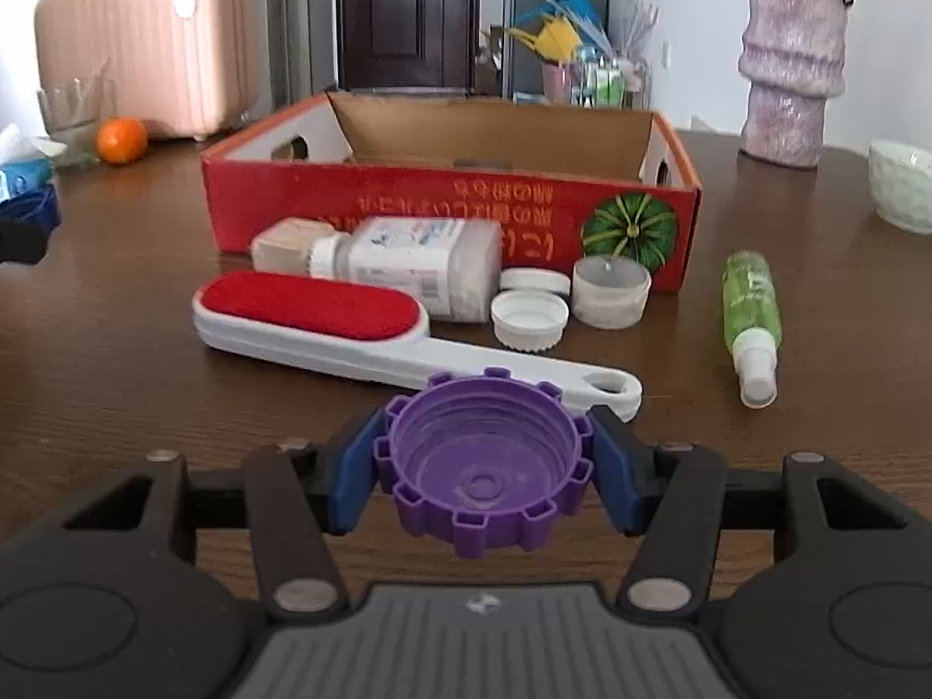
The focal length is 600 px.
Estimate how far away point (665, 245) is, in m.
0.35
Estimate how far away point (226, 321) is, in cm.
28.5
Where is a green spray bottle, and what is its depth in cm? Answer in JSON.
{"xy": [751, 324], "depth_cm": 29.0}
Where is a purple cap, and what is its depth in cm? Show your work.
Pixel: (485, 463)
Edges: (377, 473), (588, 456)
Apparent span = √((588 − 377)² + (473 − 456)²) = 212 px
Real span ≈ 4.3 cm
Depth = focal length × real span / apparent span = 600 × 4.3 / 212 = 12.2 cm
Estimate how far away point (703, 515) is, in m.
0.07
